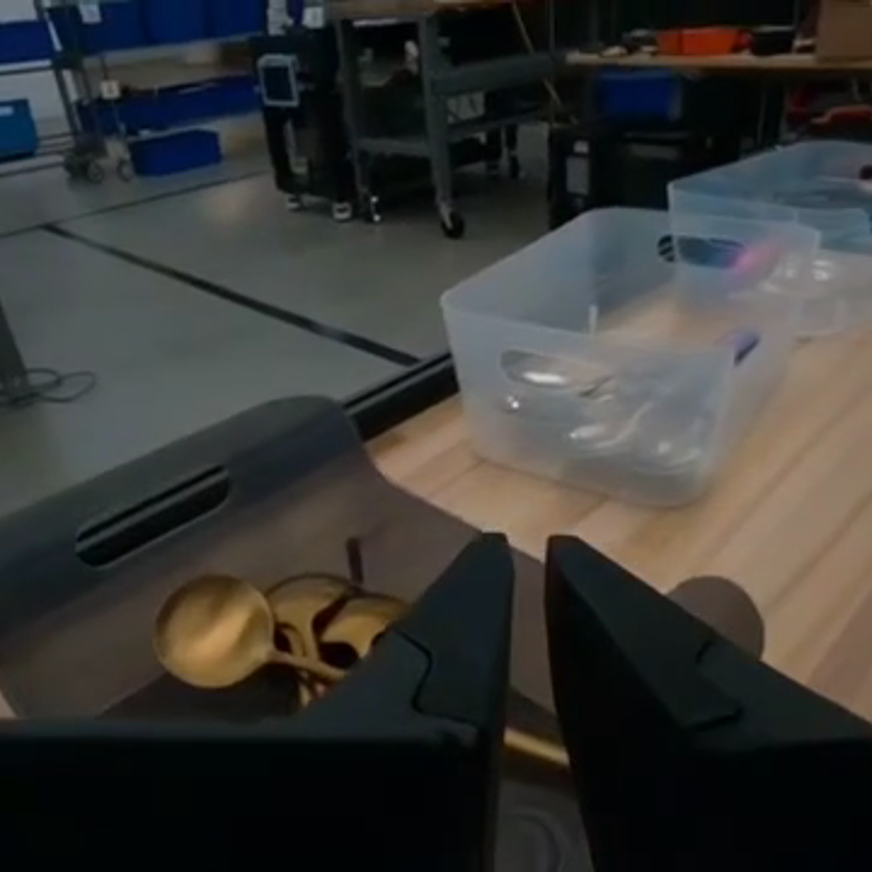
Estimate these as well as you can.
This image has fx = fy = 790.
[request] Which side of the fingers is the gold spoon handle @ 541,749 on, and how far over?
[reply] Maybe 0.5 in to the right.
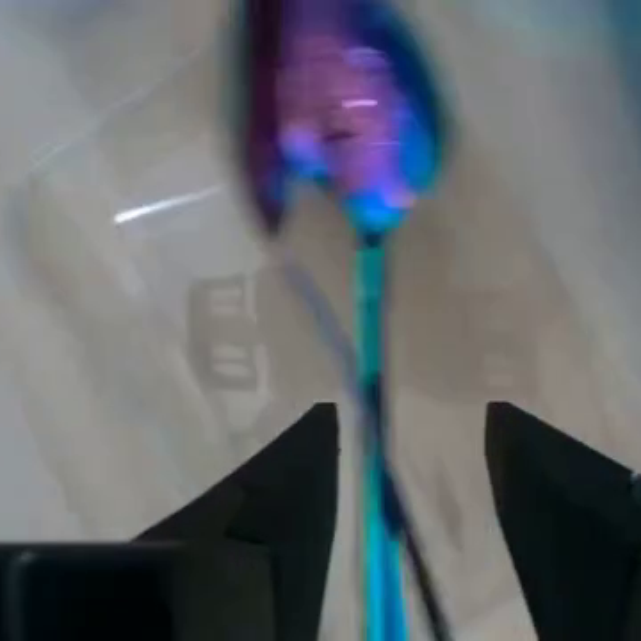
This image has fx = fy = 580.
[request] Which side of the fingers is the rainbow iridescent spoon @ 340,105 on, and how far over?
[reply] Maybe 0.6 in to the left.
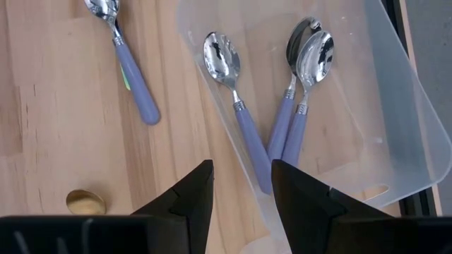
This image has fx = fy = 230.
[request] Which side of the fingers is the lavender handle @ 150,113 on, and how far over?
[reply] Maybe 3.4 in to the left.
